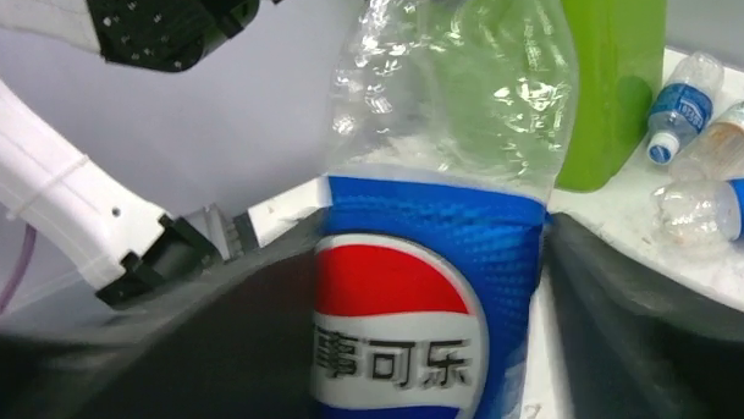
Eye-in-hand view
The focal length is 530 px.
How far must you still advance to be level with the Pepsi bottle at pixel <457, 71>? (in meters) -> 0.014
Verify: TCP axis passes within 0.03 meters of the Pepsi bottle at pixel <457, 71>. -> no
